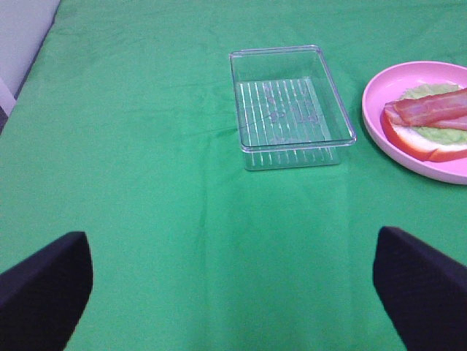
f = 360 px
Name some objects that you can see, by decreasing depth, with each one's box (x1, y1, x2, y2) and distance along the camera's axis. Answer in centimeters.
1. pink plate: [362, 61, 467, 184], 52.2 cm
2. clear plastic container: [230, 45, 356, 170], 50.9 cm
3. bacon strip: [384, 88, 467, 130], 44.7 cm
4. bread slice: [381, 84, 467, 162], 44.5 cm
5. green lettuce leaf: [401, 83, 467, 145], 44.1 cm

